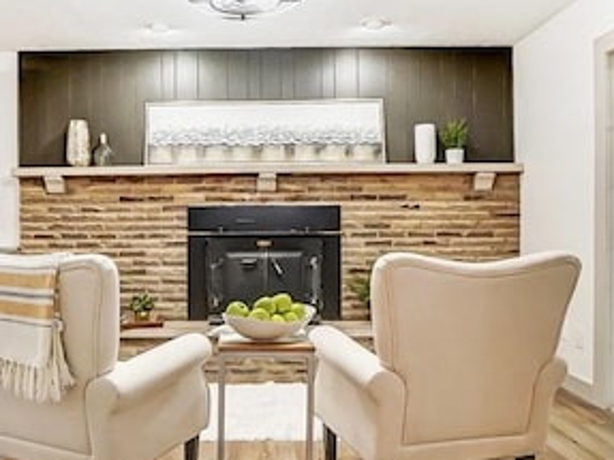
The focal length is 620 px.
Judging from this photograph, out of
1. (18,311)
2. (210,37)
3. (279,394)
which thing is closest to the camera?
(18,311)

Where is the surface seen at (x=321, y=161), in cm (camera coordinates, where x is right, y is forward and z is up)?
(10, 498, 55)

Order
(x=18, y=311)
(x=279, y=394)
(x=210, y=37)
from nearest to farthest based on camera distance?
(x=18, y=311), (x=279, y=394), (x=210, y=37)

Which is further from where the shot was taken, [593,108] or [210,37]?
[210,37]

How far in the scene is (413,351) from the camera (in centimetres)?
203

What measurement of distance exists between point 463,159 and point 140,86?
2.65 m

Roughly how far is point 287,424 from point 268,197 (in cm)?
220

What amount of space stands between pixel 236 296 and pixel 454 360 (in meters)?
3.02

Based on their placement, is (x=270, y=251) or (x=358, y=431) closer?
(x=358, y=431)

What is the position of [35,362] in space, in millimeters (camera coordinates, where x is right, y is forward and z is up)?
(-841, 1849, -408)

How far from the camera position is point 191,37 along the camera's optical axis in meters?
4.61

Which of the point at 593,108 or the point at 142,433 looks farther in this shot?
the point at 593,108

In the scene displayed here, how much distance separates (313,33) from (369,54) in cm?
64

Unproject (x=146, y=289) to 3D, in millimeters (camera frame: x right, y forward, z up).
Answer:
(-1299, 4878, -477)

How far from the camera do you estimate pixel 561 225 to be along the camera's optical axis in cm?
428

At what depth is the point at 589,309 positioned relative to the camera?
3.82m

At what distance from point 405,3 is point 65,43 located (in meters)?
2.59

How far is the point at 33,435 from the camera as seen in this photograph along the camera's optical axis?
203cm

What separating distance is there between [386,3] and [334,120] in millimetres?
1196

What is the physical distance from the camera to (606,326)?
12.0ft

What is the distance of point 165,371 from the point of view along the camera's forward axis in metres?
2.09

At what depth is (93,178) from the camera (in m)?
4.87

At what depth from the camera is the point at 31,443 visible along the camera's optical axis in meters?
2.05
